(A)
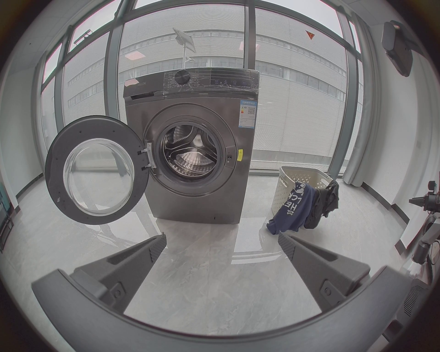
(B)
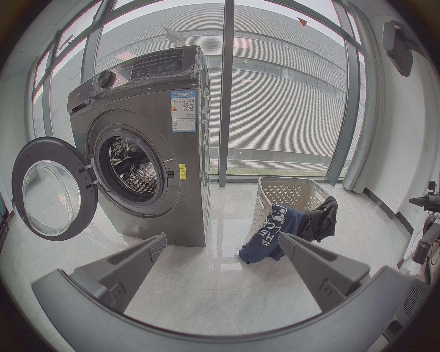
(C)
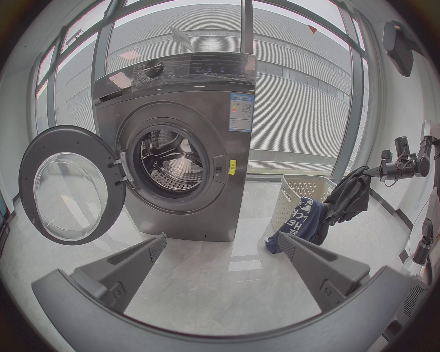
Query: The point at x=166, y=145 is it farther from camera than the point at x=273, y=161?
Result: No
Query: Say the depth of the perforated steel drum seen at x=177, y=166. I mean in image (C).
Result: 71.0 centimetres.
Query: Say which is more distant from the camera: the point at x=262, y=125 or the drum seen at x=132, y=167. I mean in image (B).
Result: The point at x=262, y=125 is the more distant one.
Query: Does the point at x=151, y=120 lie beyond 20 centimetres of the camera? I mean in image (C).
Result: Yes
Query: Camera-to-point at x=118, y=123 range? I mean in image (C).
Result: Around 32.7 centimetres.
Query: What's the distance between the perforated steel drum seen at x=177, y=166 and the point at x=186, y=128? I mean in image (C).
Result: They're about 40.2 centimetres apart.
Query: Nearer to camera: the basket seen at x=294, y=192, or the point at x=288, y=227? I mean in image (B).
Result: the point at x=288, y=227
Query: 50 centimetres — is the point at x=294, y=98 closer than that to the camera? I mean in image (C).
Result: No
